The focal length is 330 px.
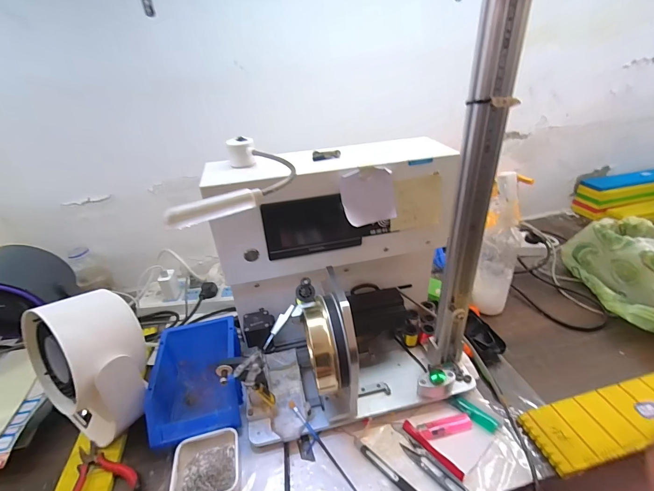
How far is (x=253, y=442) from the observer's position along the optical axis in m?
0.456

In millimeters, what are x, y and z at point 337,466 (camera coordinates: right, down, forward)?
(15, 293, 433)

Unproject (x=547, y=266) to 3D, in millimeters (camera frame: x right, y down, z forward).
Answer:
(510, 48, 753)

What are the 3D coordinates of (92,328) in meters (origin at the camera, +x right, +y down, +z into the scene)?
(-0.307, 0.108, 0.426)

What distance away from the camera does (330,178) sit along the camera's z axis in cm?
46.2

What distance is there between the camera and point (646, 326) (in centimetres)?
56.3

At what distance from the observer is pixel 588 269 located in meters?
0.707

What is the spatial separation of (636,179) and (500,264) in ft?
2.555

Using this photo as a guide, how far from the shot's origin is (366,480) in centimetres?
41.9

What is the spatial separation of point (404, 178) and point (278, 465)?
0.428 metres

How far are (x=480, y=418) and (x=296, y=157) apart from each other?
0.460 metres

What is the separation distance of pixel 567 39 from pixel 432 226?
712 mm

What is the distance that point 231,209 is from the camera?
0.954 feet

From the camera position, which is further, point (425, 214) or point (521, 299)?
point (521, 299)

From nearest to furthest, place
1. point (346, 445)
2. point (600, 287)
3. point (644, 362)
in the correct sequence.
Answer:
point (346, 445) → point (644, 362) → point (600, 287)

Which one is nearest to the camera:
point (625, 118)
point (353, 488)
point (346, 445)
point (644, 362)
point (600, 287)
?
point (353, 488)

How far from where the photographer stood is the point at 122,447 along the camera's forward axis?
48.3cm

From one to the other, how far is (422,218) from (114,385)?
490 mm

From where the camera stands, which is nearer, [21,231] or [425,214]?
[425,214]

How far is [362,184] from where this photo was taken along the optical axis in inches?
17.36

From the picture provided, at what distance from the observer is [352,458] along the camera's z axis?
44.2cm

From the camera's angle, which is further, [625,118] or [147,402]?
[625,118]

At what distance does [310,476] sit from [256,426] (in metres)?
0.100
